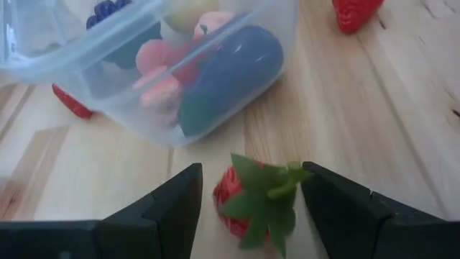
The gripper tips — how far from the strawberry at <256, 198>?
about 24 mm

